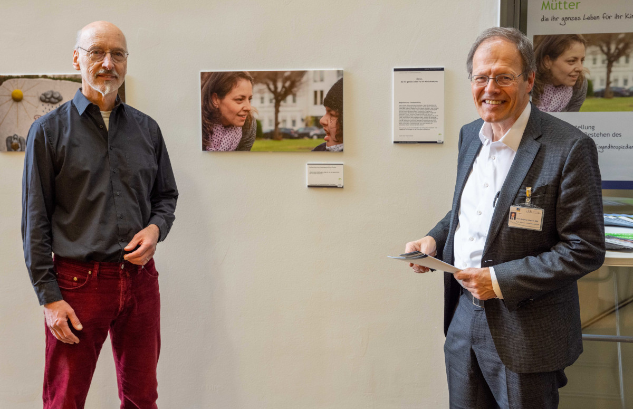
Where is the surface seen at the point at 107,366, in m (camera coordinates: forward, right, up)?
(2.27, -1.07, -0.83)

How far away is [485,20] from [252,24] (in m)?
1.07

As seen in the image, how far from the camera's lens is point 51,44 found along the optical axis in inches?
86.4

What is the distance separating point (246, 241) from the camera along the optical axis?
221cm

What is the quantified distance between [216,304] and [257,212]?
1.70 feet

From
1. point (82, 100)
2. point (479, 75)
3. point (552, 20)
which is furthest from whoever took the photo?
point (552, 20)

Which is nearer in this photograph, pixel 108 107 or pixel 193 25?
pixel 108 107

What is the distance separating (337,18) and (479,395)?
167 centimetres

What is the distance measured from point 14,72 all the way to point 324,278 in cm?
184

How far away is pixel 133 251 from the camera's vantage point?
163 cm

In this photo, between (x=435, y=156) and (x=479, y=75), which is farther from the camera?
(x=435, y=156)

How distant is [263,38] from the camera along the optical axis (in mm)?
2121

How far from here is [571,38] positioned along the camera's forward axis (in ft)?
6.57

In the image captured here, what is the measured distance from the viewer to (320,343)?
87.0 inches

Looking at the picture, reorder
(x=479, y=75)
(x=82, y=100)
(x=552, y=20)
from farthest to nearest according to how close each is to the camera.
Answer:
(x=552, y=20) → (x=82, y=100) → (x=479, y=75)

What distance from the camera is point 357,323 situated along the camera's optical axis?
2186 mm

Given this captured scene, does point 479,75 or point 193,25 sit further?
point 193,25

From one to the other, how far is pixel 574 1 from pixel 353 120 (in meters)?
1.11

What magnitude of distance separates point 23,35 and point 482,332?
2453 mm

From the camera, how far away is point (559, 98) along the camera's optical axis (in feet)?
6.66

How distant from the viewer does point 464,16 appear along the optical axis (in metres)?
2.02

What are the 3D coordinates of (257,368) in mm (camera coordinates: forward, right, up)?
(2246, -299, -827)

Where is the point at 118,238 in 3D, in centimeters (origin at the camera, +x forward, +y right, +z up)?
(162, -72, -12)
